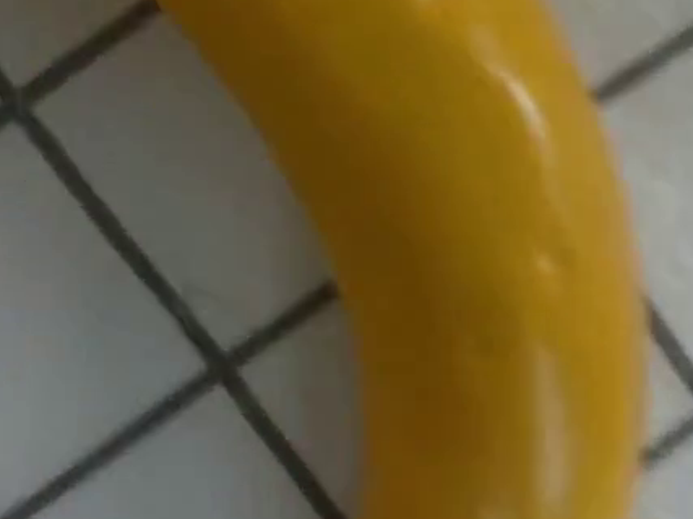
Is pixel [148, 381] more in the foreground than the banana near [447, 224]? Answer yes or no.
no
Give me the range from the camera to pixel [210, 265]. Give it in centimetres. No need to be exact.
Maybe 17 centimetres.
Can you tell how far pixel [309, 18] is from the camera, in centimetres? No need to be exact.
13 centimetres.
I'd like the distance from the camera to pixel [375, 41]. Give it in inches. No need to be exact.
Roughly 5 inches.
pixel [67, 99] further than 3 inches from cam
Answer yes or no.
yes
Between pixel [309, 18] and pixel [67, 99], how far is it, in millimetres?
That's roughly 48 millimetres.
